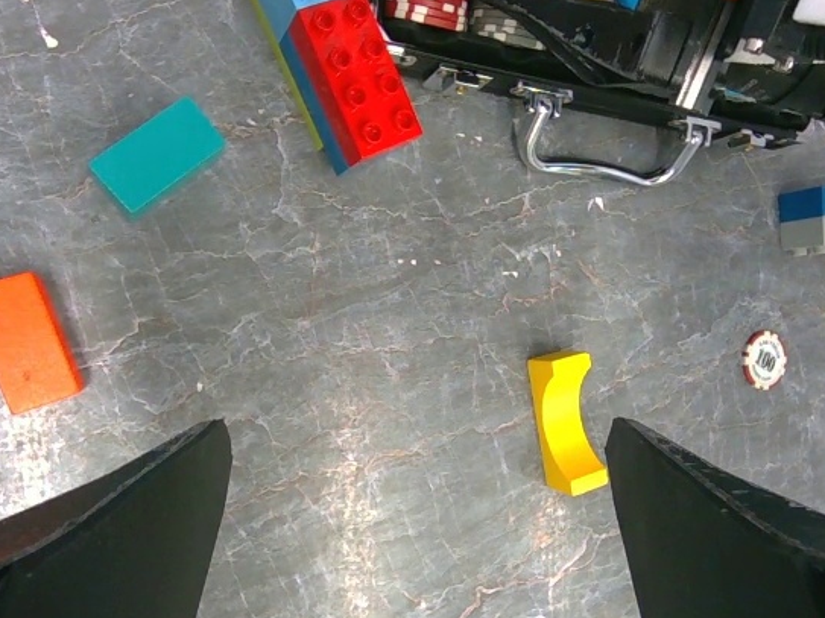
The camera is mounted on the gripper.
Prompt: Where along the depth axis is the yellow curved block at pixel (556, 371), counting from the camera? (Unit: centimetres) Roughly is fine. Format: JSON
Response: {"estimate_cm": 35}

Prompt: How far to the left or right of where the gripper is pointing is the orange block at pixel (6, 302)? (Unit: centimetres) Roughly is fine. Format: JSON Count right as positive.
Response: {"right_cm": -16}

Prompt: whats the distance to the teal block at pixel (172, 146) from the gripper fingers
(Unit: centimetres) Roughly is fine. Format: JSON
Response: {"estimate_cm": 19}

